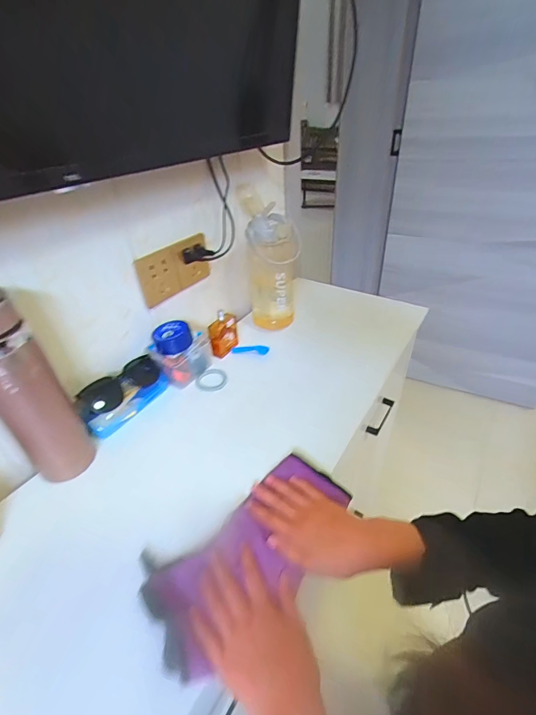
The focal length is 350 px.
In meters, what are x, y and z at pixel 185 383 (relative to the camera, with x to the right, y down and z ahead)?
(-0.154, 0.049, 0.657)

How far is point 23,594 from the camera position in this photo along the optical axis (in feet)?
1.481

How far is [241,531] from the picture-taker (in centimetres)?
41.9

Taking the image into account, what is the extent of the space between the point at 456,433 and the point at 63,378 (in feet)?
6.371

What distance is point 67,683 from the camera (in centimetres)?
42.7

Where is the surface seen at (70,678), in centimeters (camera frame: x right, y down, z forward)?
(-24.3, 39.5, 43.1)

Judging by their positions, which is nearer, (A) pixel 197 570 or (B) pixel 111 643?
(A) pixel 197 570

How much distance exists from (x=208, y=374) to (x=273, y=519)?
1.082 ft

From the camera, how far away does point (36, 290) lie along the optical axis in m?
0.481

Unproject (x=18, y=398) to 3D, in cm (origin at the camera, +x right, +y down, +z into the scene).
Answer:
(-30.4, 5.0, 42.7)

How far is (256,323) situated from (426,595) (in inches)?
23.25

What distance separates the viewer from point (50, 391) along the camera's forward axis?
46.7cm

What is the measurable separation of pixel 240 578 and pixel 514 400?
2.102m

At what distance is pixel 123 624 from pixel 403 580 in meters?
0.395

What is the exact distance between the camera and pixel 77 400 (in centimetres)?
54.8

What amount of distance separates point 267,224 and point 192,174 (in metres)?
0.160

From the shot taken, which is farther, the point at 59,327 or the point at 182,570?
the point at 59,327

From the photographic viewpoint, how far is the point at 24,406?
437 mm

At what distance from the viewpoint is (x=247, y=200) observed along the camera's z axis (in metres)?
0.757

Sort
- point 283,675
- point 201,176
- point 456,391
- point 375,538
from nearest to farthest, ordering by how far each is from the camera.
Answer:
point 283,675
point 375,538
point 201,176
point 456,391

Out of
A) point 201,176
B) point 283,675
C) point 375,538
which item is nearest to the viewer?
point 283,675

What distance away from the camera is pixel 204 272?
28.37 inches

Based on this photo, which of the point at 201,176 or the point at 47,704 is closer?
the point at 47,704
